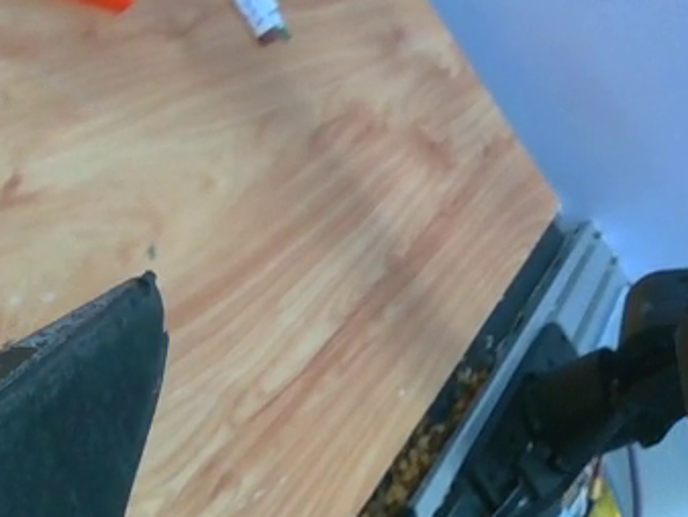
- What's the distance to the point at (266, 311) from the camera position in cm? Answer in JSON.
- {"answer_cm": 43.9}
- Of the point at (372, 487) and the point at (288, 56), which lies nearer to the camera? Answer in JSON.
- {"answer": "point at (372, 487)"}
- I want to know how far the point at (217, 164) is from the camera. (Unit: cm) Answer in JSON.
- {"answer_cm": 46.2}
